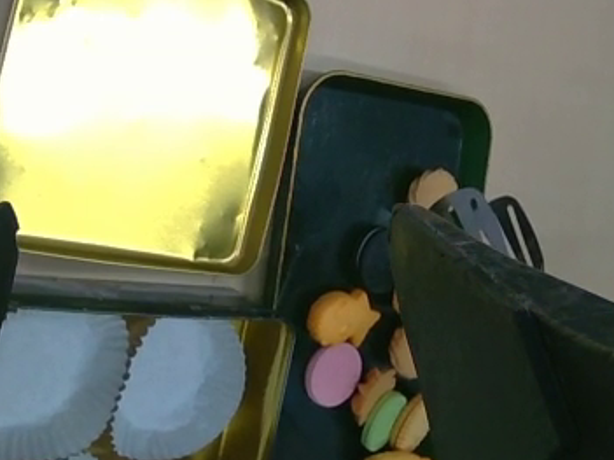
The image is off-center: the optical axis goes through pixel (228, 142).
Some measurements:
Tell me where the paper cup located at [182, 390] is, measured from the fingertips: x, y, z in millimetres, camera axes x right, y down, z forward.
-21, 127, 244
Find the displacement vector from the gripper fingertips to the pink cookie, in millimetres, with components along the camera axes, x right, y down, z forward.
76, 135, 305
